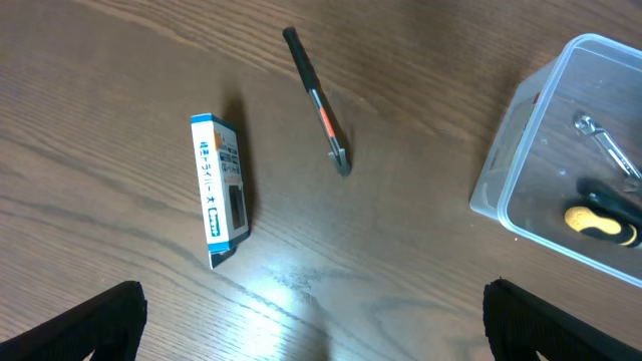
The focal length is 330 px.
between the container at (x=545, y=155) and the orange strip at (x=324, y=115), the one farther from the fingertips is the container.
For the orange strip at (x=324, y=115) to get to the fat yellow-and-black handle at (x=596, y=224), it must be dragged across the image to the right.
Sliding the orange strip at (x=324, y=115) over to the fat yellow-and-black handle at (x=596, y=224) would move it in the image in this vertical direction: down.
